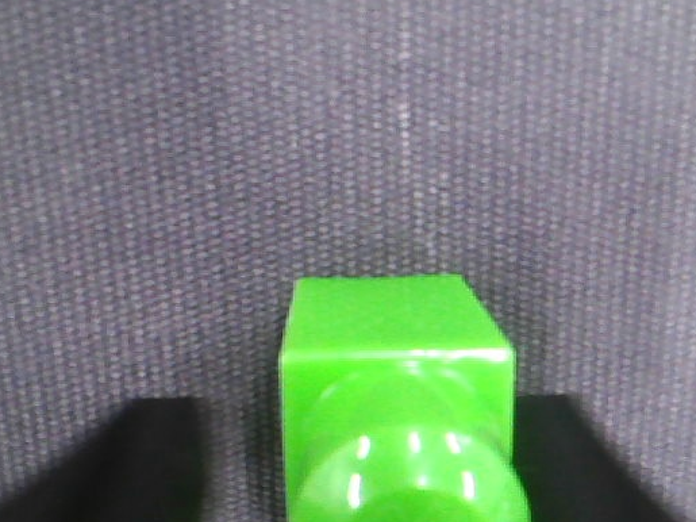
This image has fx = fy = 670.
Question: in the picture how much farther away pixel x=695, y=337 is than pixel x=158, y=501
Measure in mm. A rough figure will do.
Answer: Pixel x=695, y=337 is farther by 34 mm.

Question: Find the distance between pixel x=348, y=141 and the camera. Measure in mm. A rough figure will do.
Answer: Roughly 113 mm from the viewpoint.

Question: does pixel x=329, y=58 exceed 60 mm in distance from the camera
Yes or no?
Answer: Yes

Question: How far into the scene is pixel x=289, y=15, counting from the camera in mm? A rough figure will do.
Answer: 107 mm, roughly.

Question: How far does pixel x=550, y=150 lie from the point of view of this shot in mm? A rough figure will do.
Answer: The depth is 113 mm.

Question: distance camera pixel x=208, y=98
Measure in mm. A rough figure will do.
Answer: The camera is 112 mm from pixel x=208, y=98.

